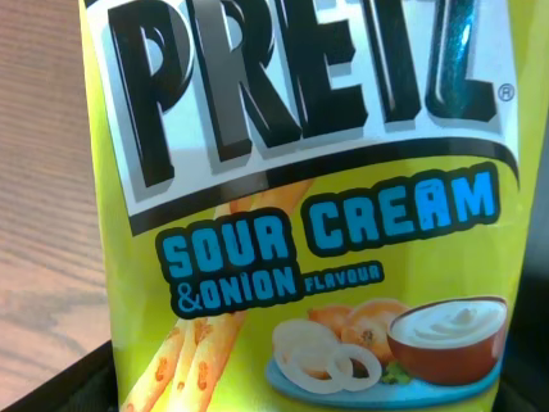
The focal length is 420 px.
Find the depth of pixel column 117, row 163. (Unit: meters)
0.066 m
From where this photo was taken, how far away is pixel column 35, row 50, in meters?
0.212 m
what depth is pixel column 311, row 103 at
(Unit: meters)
0.060 m
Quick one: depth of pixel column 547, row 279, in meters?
0.205 m
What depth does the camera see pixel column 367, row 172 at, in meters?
0.060 m
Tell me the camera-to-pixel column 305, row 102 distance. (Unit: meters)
0.060 m
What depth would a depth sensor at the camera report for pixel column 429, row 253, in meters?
0.061 m
